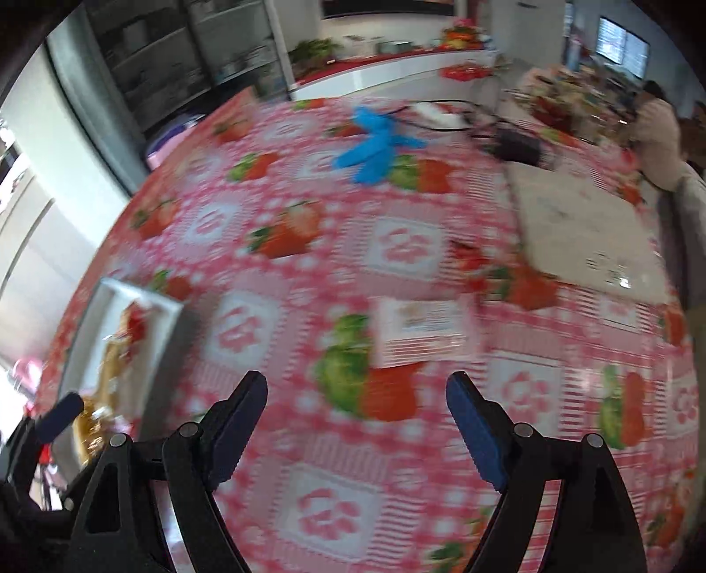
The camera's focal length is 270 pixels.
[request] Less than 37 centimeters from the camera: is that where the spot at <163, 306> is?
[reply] Yes.
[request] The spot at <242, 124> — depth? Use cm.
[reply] 44.1 centimeters.
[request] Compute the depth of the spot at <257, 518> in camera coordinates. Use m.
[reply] 0.153 meters.
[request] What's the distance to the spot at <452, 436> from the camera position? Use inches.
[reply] 6.7 inches.
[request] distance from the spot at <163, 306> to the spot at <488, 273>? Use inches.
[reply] 12.4 inches.
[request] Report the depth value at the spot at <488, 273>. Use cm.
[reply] 22.8 centimeters.
